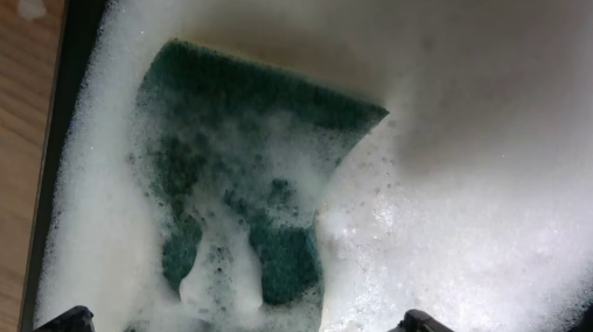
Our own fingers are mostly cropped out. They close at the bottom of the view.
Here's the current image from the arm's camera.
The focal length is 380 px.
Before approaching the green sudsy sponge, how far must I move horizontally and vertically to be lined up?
left 0.2 centimeters; up 1.5 centimeters

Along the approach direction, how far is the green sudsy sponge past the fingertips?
approximately 3.8 centimeters

